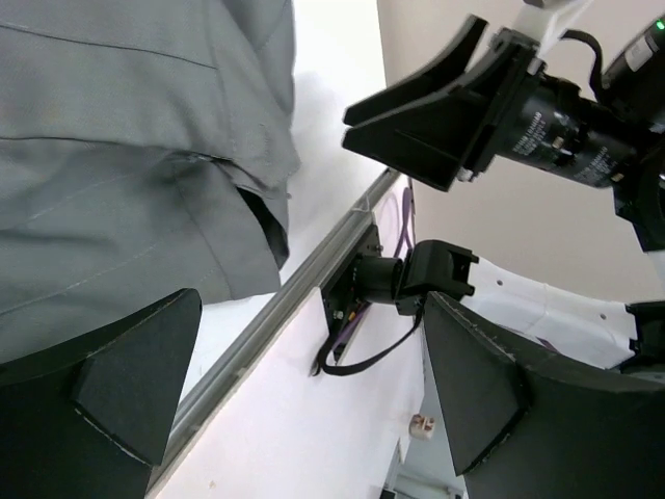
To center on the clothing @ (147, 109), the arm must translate left.
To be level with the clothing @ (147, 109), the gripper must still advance 2.7 inches.
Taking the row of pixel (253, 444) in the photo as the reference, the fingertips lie above it.
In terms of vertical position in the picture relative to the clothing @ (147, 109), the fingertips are further down.
